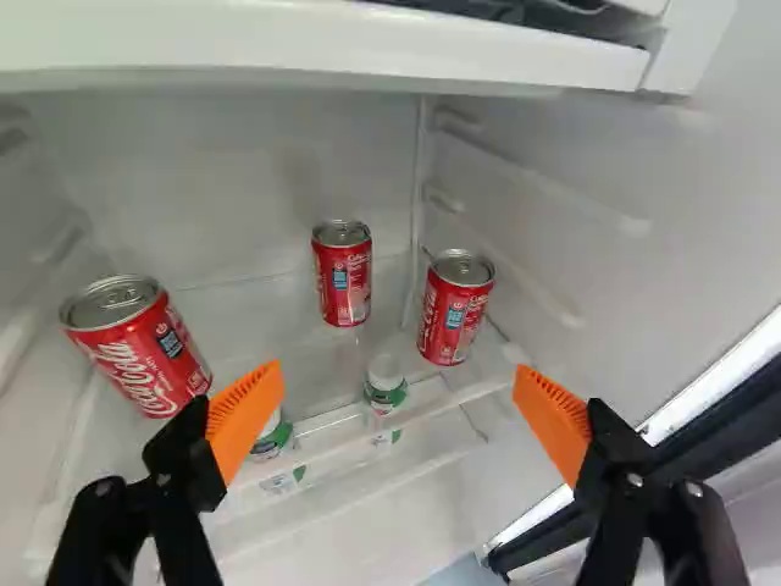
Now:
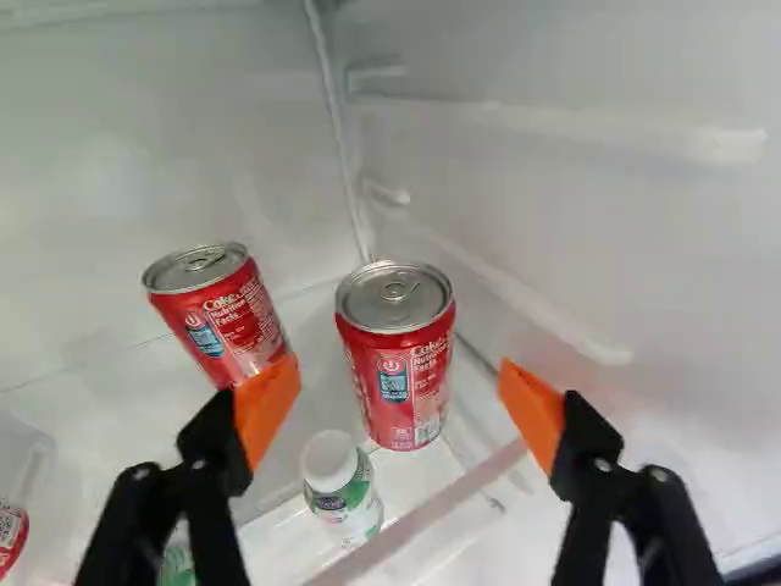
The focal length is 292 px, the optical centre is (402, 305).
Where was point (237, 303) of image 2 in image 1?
[362, 259]
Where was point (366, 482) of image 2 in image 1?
[404, 393]
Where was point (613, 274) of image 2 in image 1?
[580, 276]
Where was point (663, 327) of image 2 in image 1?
[599, 306]
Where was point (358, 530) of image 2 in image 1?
[389, 428]
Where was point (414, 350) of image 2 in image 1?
[472, 298]
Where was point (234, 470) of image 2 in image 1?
on the gripper
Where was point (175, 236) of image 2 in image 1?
[294, 205]
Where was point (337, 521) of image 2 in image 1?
[383, 414]
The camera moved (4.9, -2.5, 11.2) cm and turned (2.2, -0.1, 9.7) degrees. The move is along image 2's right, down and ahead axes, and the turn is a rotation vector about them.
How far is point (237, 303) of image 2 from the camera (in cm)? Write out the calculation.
In image 1: (362, 259)
Lens distortion: small
Without the rotation = (362, 259) rotated by (-2.2, 0.1, -9.7) degrees = (357, 278)
Parallax in x = 357 - 237 = 120 px
Pixels from centre = 357 - 402 = -45 px
Depth = (focal length · move right - pixels from centre · move ahead) / parallax = (292 · 4.9 - (-45) · 11.2) / 120 = (1430.8 - (-504)) / 120 = 1934.8 / 120 = 16.1 cm
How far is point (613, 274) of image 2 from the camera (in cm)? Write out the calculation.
In image 1: (580, 276)
Lens distortion: small
Without the rotation = (580, 276) rotated by (-2.2, 0.1, -9.7) degrees = (573, 258)
Parallax in x = 573 - 613 = -40 px
Pixels from centre = 573 - 402 = 171 px
Depth = (focal length · move right - pixels from centre · move ahead) / parallax = (292 · 4.9 - 171 · 11.2) / (-40) = (1430.8 - 1915.2) / (-40) = -484.4 / (-40) = 12.1 cm
